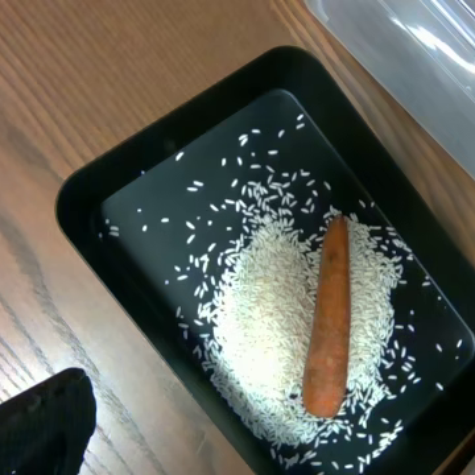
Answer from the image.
Q1. I want to know how far the small orange carrot @ [326, 317] is from the shallow black tray @ [86, 198].
A1. 164 mm.

Q2. How much is the width of the small orange carrot @ [326, 317]?
A2. 23 mm.

Q3. Work out how long the small orange carrot @ [326, 317] is.
A3. 131 mm.

Q4. Depth estimate for the small orange carrot @ [326, 317], please.
A4. 272 mm.

